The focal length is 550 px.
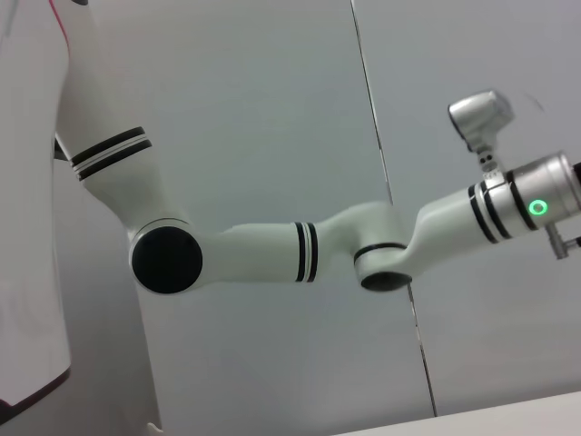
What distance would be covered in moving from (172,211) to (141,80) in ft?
1.367

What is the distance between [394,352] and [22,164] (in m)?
0.630

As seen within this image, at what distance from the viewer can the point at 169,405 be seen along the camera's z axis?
79.9 cm

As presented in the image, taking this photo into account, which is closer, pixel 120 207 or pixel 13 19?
pixel 13 19

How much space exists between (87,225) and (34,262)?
1844 millimetres

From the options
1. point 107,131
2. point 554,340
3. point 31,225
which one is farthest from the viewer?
point 554,340

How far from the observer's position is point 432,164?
80.5cm

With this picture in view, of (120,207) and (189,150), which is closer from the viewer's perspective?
(120,207)

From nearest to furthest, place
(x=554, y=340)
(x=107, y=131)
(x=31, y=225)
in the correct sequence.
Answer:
1. (x=31, y=225)
2. (x=107, y=131)
3. (x=554, y=340)

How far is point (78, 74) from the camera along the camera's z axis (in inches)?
16.63

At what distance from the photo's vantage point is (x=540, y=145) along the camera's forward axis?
796mm

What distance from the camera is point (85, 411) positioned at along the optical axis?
2.086 m

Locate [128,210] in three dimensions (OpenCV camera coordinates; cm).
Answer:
(-14.3, -0.8, 46.8)

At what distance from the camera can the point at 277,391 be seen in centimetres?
80.0

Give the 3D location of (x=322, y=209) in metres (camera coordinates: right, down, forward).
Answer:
(0.039, -0.015, 0.810)

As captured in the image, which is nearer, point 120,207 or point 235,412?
point 120,207

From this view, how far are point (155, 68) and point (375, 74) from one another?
0.327 meters

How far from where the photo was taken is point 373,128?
2.660 feet

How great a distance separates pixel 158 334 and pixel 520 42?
67.5 cm

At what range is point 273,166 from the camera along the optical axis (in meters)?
0.814

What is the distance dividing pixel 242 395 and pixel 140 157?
0.460 m

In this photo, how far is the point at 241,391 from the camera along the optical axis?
79.9 cm

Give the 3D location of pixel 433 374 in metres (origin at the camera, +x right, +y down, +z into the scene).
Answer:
(0.198, 0.224, 0.799)
